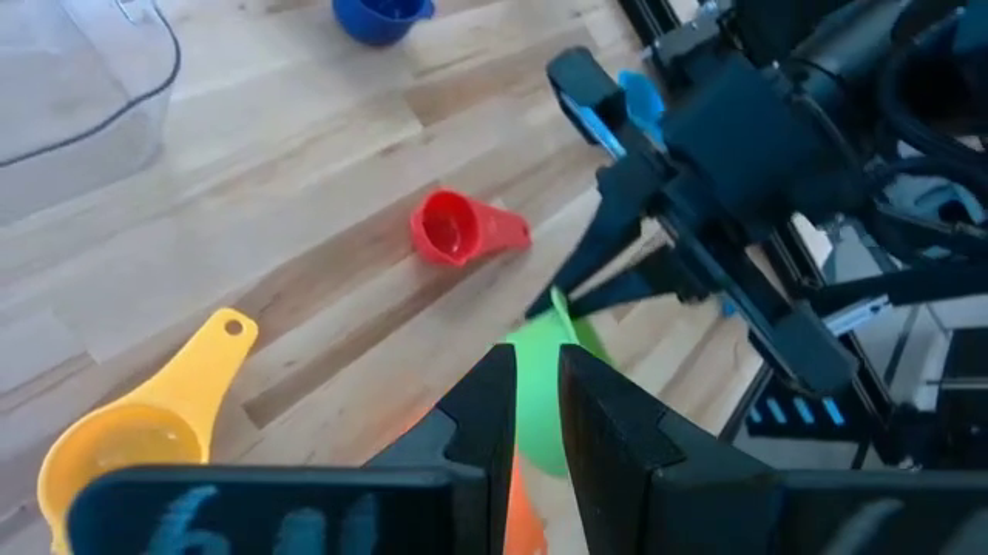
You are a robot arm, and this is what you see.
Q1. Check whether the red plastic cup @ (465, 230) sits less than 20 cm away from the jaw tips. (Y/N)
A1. N.

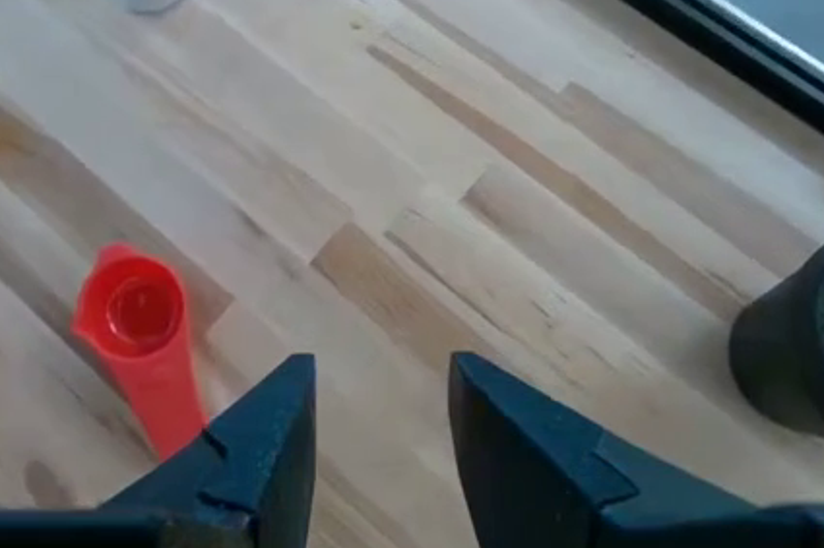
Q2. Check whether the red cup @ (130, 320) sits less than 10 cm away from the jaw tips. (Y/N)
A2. N.

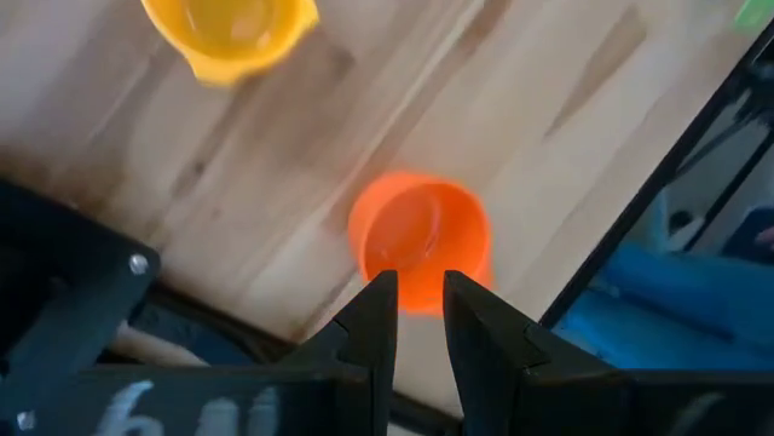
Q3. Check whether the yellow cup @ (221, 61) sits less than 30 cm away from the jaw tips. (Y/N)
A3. Y.

